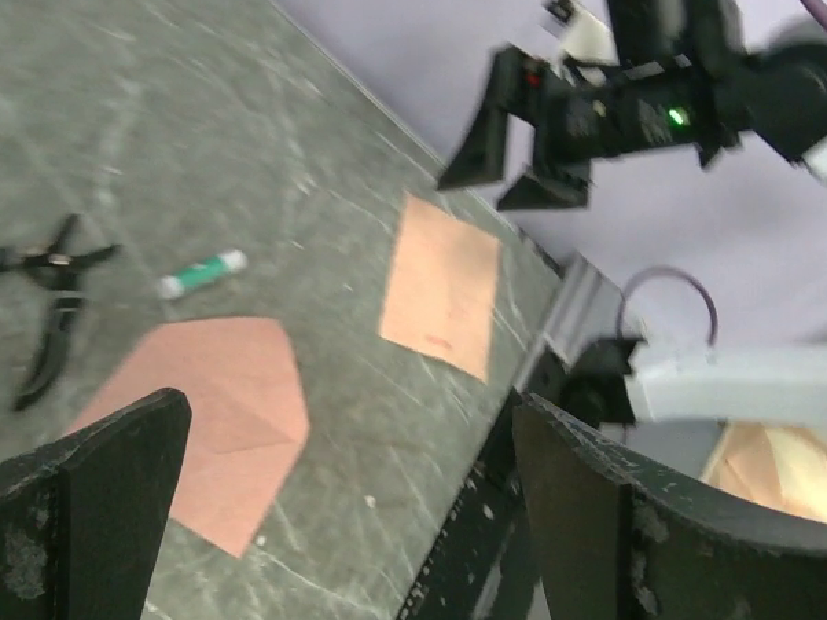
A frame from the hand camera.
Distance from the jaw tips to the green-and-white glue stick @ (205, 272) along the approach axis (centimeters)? About 29.4 centimeters, forward only.
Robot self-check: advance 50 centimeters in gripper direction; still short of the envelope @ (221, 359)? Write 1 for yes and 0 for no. 0
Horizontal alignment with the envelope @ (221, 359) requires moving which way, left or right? Left, judging by the image.
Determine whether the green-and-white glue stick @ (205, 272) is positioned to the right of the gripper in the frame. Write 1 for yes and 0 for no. 0
